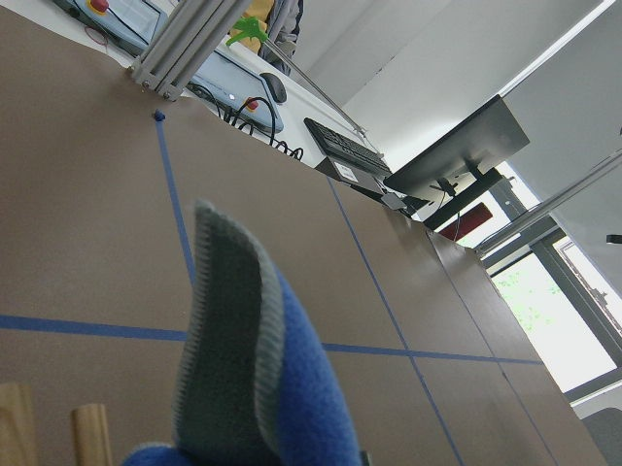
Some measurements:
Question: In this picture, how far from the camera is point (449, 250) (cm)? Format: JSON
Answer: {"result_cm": 128}

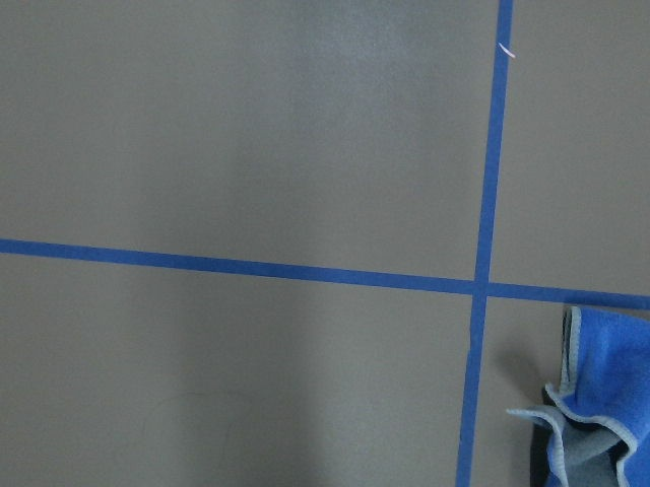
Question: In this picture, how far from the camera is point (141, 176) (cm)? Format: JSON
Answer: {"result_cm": 34}

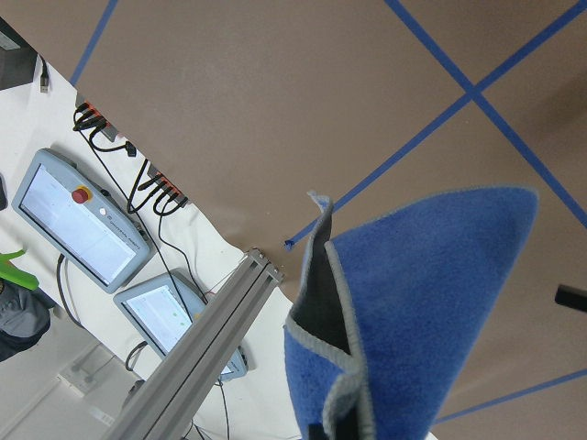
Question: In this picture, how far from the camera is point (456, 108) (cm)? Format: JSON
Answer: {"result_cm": 47}

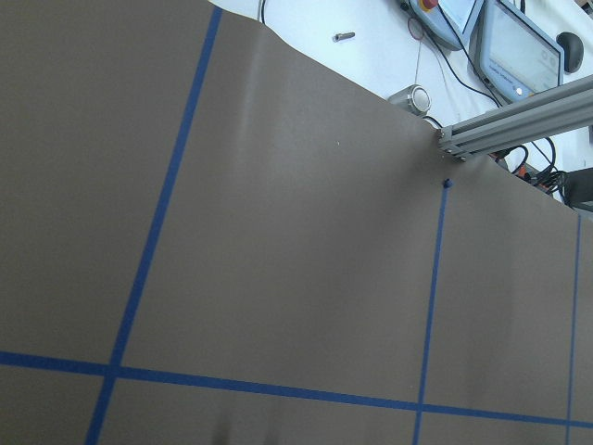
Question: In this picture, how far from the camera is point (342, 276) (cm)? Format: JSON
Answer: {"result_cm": 53}

